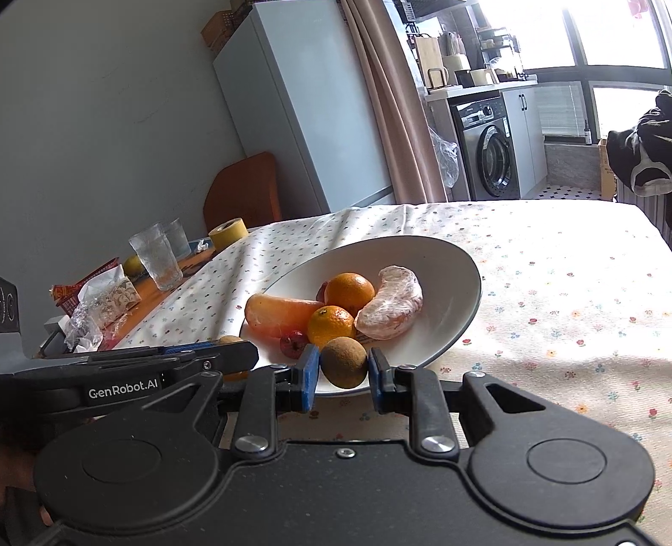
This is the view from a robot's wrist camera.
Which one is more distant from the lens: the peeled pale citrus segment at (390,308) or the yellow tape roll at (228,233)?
The yellow tape roll.

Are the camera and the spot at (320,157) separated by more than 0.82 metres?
Yes.

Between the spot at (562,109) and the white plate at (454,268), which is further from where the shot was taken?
The spot at (562,109).

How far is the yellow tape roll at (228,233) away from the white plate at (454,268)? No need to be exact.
Roughly 0.48 metres.

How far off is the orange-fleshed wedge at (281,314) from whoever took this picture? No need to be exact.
Roughly 0.26 metres.

